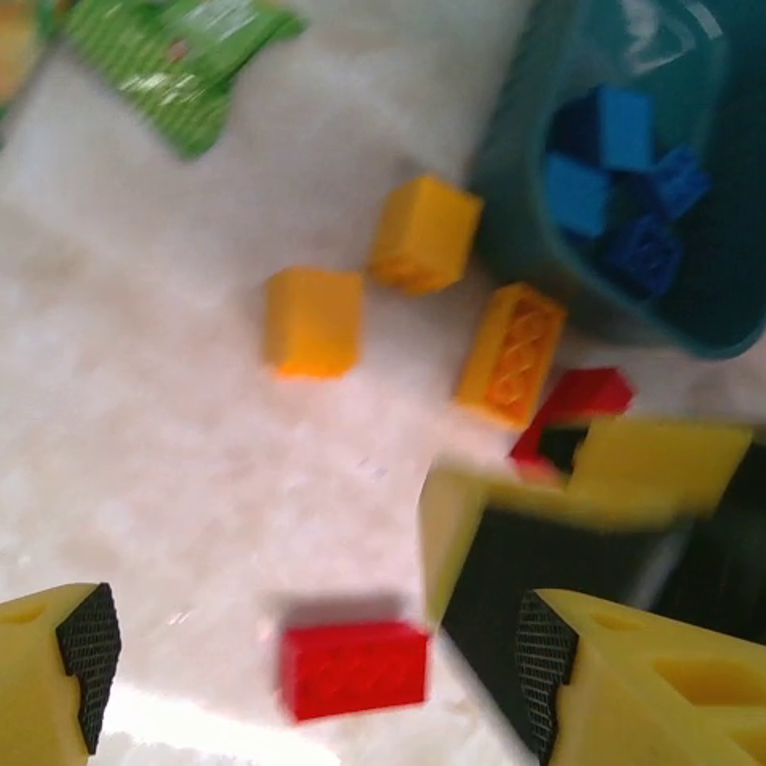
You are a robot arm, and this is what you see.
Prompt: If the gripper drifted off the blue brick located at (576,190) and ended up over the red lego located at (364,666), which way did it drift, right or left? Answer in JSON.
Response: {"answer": "left"}

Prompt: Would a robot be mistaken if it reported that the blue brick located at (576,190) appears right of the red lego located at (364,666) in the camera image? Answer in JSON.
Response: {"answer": "no"}

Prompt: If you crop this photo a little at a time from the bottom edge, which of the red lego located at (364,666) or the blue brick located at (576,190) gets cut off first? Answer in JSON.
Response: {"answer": "the red lego"}

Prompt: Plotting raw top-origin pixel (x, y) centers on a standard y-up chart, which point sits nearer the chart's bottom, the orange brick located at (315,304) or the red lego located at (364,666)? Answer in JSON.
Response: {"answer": "the orange brick"}

